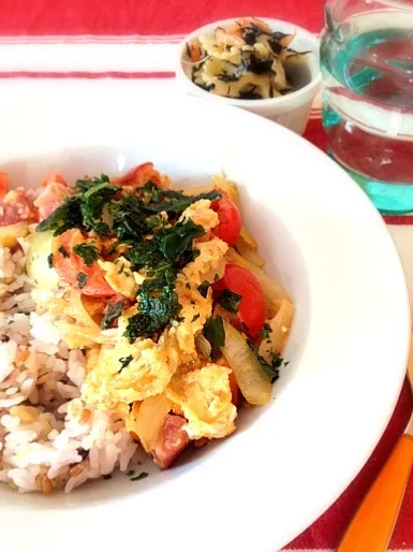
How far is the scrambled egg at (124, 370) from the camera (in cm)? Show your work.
Endpoints: (88, 371), (176, 371)
Actual size ≈ 3.3 cm
Size in the image = 176 − 88 = 88 px
Focal length ≈ 640 px
Depth = focal length × actual size ÷ size in the image = 640 × 3.3 ÷ 88 = 24.0 cm
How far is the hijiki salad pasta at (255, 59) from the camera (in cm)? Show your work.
Endpoints: (185, 51), (311, 51)
Actual size ≈ 7.3 cm
Size in the image = 311 − 185 = 126 px
Depth = focal length × actual size ÷ size in the image = 640 × 7.3 ÷ 126 = 37.1 cm
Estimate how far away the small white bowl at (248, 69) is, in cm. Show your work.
Endpoints: (185, 39), (319, 91)
Actual size ≈ 8.3 cm
Size in the image = √((319 − 185)² + (91 − 39)²) = 144 px
Depth = focal length × actual size ÷ size in the image = 640 × 8.3 ÷ 144 = 36.9 cm
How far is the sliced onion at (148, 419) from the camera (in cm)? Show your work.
Endpoints: (163, 394), (141, 445)
Actual size ≈ 2.2 cm
Size in the image = √((163 − 141)² + (445 − 394)²) = 56 px
Depth = focal length × actual size ÷ size in the image = 640 × 2.2 ÷ 56 = 25.1 cm
